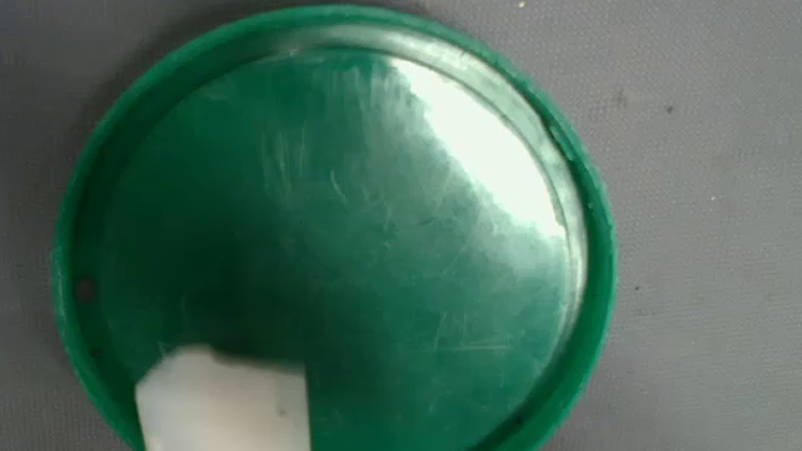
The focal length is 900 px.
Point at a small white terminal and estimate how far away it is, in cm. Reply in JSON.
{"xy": [224, 436], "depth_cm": 13.6}
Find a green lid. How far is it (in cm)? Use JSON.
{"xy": [341, 251], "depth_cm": 14.3}
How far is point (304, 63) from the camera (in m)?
0.131
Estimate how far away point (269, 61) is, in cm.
13.0
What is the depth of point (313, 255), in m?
0.143
